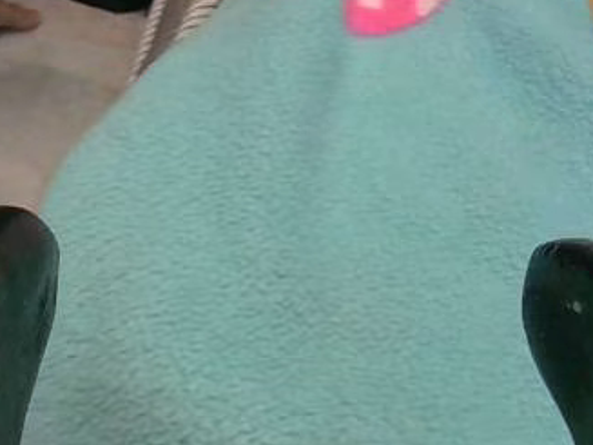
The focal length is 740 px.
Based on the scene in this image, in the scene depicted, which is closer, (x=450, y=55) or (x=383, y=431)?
(x=383, y=431)

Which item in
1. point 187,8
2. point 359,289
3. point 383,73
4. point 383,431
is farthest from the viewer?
point 187,8

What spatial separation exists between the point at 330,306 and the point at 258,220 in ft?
0.09

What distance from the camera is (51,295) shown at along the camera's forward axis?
10.4cm

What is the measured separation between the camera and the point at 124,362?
0.16 m

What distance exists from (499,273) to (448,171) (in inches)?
1.41

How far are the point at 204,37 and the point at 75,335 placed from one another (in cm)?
10.7

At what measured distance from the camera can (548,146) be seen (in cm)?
22.7

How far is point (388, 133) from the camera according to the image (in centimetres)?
21.9

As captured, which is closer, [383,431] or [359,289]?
[383,431]

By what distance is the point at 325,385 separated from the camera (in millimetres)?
162

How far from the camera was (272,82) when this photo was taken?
214 millimetres

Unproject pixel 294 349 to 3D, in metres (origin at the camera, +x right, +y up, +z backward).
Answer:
(0.000, -0.028, -0.166)

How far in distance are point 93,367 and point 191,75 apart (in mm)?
91

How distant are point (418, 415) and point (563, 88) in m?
0.14

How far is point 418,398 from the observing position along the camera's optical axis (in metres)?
0.16

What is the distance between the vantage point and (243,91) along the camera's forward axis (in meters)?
0.21

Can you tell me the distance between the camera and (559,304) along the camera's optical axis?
0.10 m

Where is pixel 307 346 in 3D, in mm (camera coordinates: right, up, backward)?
(2, -28, -167)

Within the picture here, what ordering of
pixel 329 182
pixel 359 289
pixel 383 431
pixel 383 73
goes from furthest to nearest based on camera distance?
pixel 383 73
pixel 329 182
pixel 359 289
pixel 383 431

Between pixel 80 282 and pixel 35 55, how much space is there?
769 millimetres

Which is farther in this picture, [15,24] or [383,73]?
[15,24]

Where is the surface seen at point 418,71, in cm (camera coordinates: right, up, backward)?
(3.9, 4.9, -24.2)
